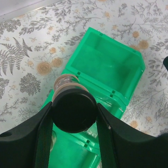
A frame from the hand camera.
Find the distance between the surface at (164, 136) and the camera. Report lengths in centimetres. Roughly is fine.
The camera is 4 centimetres from the surface at (164, 136).
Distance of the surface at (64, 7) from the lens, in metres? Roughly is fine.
Depth: 0.46 metres.
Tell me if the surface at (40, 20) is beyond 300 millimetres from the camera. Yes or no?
Yes.
